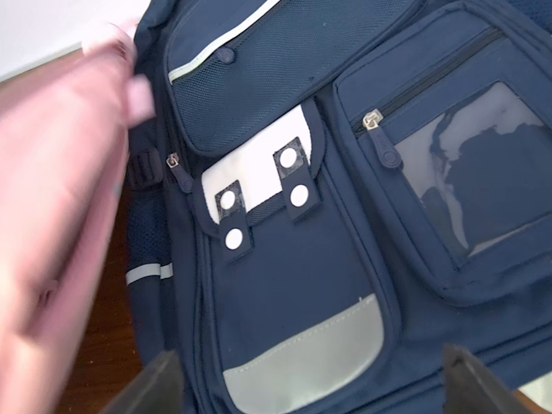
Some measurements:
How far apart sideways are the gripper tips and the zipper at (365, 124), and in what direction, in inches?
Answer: right by 2.2 in
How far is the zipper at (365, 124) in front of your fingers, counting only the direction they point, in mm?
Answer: about 158 mm
